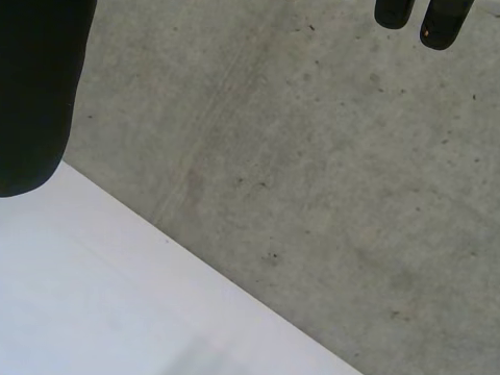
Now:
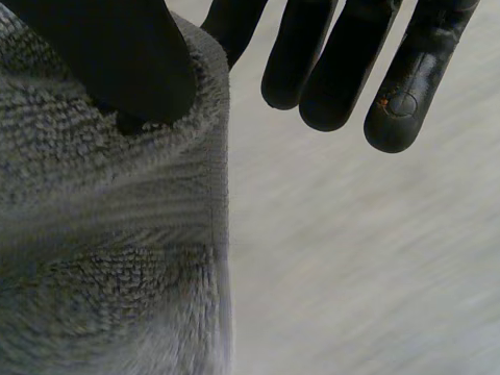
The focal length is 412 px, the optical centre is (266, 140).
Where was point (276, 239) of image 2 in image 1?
[437, 260]
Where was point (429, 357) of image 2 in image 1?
out of view
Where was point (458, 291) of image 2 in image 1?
out of view
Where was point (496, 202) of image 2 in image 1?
out of view
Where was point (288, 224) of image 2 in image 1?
[443, 244]
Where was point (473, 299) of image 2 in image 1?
out of view
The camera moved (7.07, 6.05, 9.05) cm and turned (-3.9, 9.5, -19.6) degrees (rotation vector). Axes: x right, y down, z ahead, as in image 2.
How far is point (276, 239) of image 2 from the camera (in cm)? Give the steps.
In image 1: (437, 260)
Lens distortion: small
With the camera's turn undone = (437, 260) rotated by (3.9, -9.5, 19.6) degrees = (319, 262)
Disparity in x = 319 - 276 = 43 px
Pixels from centre = 319 - 266 = 53 px
Depth = (focal length × move right - pixels from centre × move ahead) / disparity = (412 × 7.07 - 53 × 9.05) / 43 = (2912.84 - 479.65) / 43 = 2433.19 / 43 = 56.6 cm
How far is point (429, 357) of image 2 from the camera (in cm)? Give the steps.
In image 1: out of view, so can't triangulate
Depth by eye ≈ 53.7 cm
